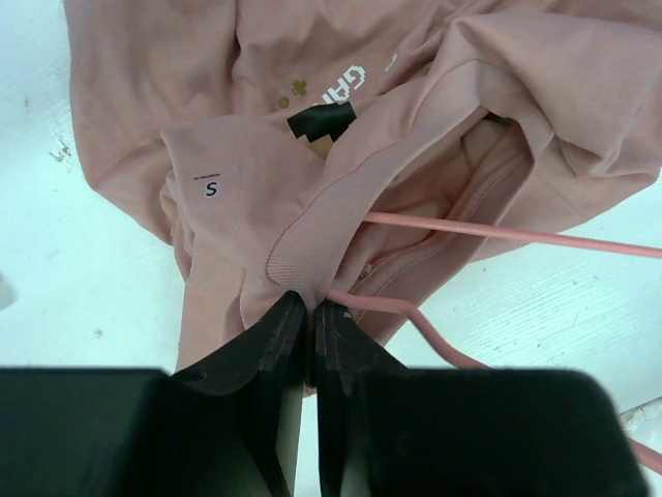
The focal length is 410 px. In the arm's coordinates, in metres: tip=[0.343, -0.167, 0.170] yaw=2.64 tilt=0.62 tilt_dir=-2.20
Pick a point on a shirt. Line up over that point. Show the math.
Shirt: pixel (414, 114)
Spot straight below the gripper: (312, 300)
Gap right in the image ≈ 0.051 m
Gap up in the image ≈ 0.070 m
Image right, in the arm's axes = (cos(yaw), sin(yaw)) = (cos(2.64), sin(2.64)) = (-0.877, 0.481)
Image up, in the arm's axes = (-sin(yaw), cos(yaw)) = (-0.481, -0.877)
Move = gap right * image right + gap up * image up = 0.051 * (-0.877, 0.481) + 0.070 * (-0.481, -0.877) = (-0.078, -0.037) m
Goal = tip + move = (0.343, -0.167) + (-0.078, -0.037) = (0.265, -0.204) m
Distance to move = sqrt((-0.078)^2 + (-0.037)^2) = 0.086 m
Already lined up (within 0.02 m)? 0.086 >= 0.02, so no
